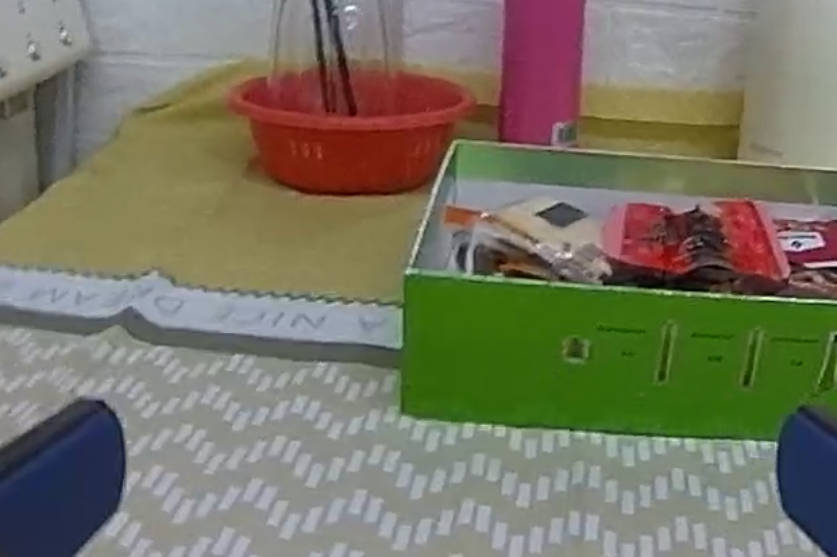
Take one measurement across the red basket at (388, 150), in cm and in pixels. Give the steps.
Physical size ≈ 14.4 cm
Edge pixels: (253, 137), (454, 130)
Size in the image = √((454 − 253)² + (137 − 130)²) = 201 px
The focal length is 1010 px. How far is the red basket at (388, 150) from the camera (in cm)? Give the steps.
Distance = focal length × physical size / size in the image = 1010 × 14.4 / 201 = 72.4 cm
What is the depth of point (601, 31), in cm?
83.4
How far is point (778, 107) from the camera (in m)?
0.74
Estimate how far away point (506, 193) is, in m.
0.61
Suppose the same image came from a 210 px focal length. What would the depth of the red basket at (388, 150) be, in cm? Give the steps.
Distance = focal length × physical size / size in the image = 210 × 14.4 / 201 = 15.0 cm
